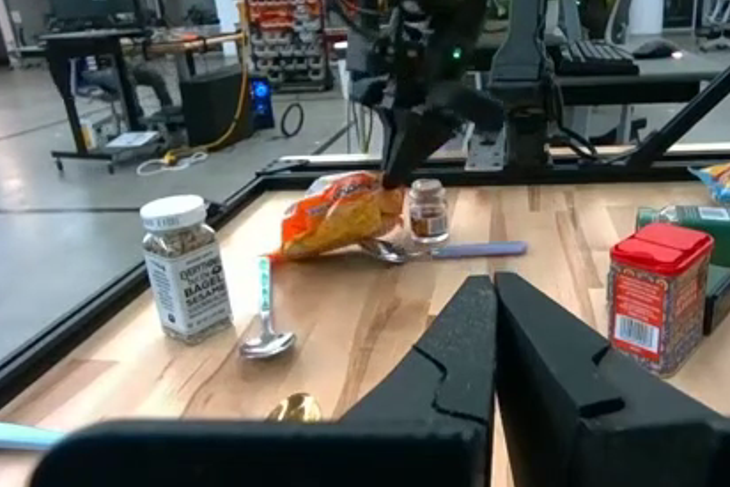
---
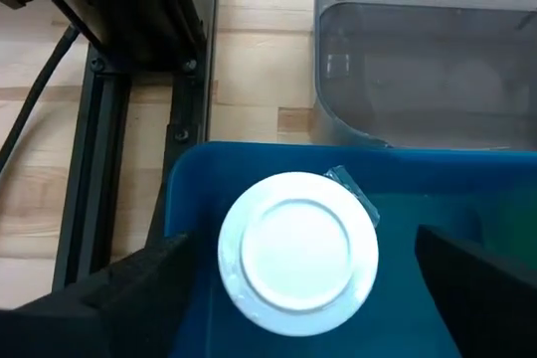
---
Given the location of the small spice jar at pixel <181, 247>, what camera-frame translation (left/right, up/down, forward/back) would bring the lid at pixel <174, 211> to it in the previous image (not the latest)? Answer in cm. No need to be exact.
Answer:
0 cm to the right, 3 cm down and 0 cm forward
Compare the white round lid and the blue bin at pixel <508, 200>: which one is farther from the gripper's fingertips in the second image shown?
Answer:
the blue bin
